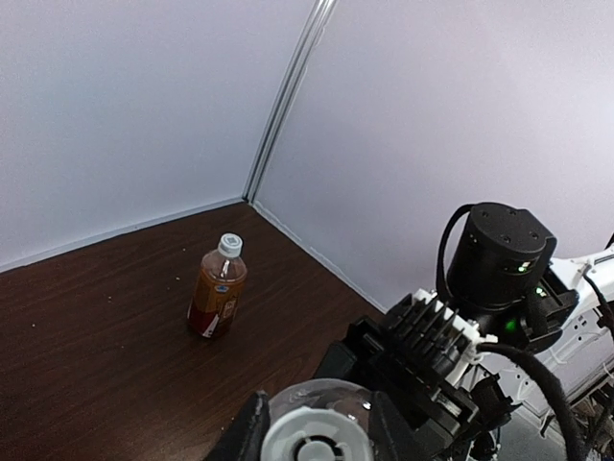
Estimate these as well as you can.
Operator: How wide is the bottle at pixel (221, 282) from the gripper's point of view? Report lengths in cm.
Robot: 6.5 cm
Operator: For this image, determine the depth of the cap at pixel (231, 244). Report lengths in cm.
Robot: 41.7 cm
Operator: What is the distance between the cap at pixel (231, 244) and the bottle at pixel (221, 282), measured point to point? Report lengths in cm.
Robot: 5.6 cm
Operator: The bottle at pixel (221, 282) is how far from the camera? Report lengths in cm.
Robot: 42.6 cm
